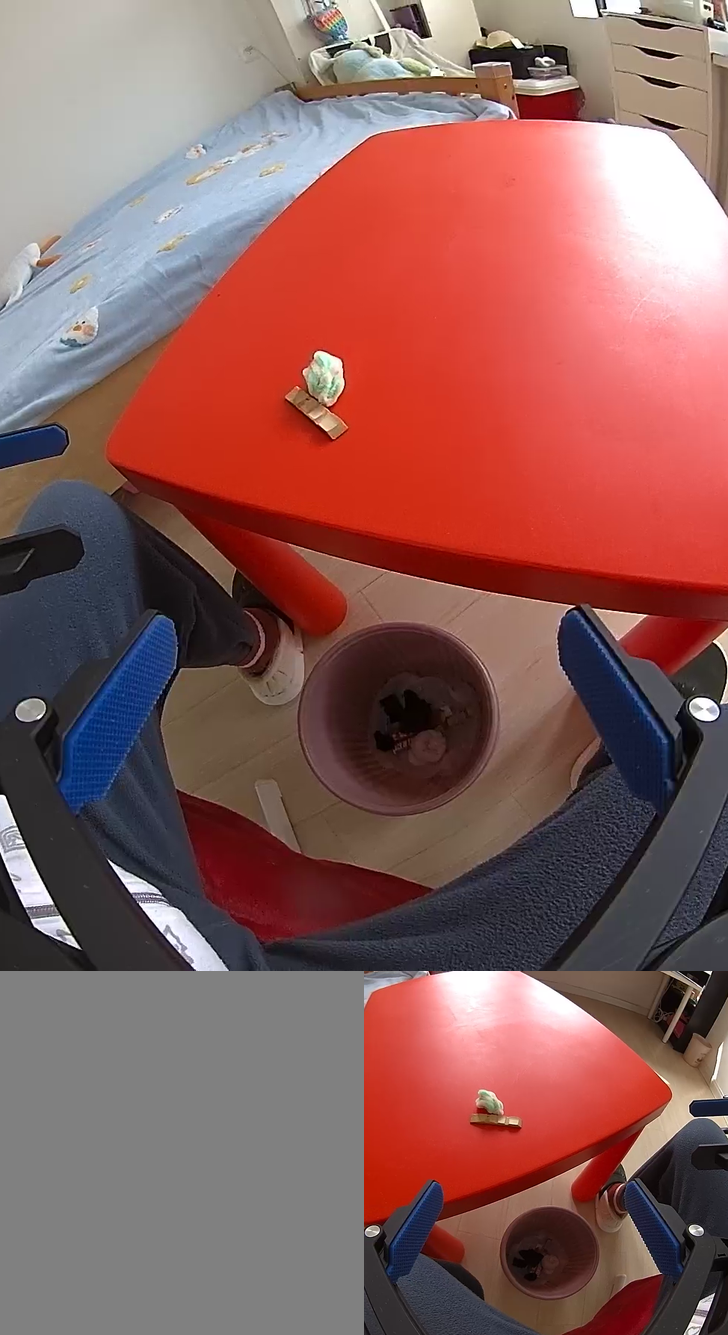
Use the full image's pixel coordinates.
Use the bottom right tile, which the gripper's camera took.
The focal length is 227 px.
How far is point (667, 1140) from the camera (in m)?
0.940
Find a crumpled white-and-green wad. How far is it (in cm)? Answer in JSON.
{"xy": [489, 1100], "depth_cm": 25.6}
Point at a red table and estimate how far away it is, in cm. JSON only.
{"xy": [494, 1027], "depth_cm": 39.5}
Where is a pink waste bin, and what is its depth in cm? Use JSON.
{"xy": [549, 1250], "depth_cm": 56.9}
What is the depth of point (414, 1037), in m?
0.348
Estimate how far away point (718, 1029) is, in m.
1.215
